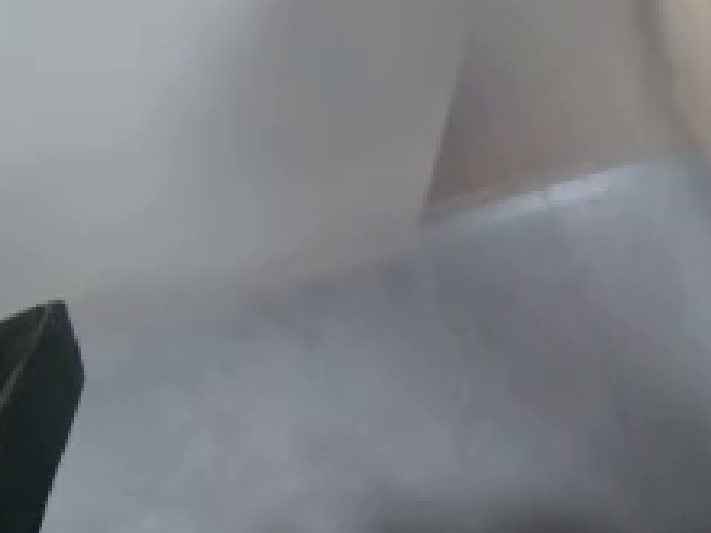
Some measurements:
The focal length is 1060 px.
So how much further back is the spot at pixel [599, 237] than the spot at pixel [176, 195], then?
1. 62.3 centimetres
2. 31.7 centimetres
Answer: 2
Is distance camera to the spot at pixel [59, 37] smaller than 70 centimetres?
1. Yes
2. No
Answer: 1
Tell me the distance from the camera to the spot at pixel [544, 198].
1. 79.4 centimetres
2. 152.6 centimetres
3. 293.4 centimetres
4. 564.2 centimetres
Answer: 1
